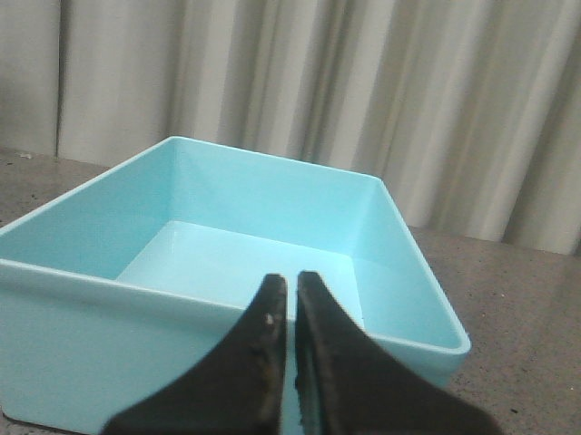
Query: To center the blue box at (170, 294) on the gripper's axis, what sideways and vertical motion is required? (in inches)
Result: Left by 2.2 in; down by 1.7 in
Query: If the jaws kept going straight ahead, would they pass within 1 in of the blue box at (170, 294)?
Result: No
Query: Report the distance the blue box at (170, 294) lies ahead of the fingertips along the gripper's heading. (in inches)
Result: 3.3 in
